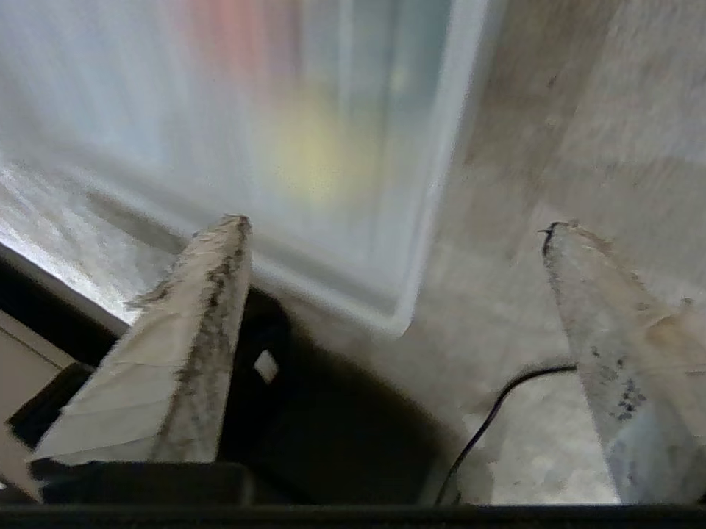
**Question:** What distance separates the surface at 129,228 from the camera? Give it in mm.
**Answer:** 565 millimeters

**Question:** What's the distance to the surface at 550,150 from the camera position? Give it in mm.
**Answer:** 215 millimeters

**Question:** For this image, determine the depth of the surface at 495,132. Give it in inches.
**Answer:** 9 inches

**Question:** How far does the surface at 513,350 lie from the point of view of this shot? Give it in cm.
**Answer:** 34 centimeters

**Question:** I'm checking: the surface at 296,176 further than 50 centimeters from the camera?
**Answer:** no

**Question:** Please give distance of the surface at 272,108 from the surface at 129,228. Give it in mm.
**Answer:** 354 millimeters

